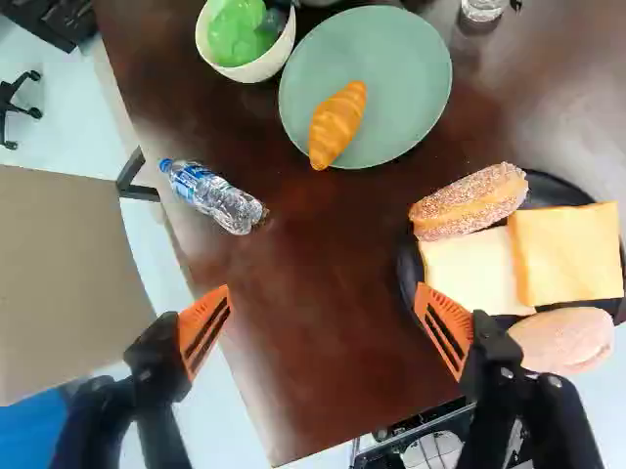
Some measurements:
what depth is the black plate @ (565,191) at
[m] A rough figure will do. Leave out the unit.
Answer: 0.28
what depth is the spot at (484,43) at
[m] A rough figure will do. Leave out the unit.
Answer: 0.33
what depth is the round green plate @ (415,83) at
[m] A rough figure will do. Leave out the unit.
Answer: 0.34
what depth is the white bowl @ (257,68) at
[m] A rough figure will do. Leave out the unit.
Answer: 0.36
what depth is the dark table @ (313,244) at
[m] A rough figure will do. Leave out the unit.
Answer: 0.36
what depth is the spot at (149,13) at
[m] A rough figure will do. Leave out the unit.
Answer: 0.48
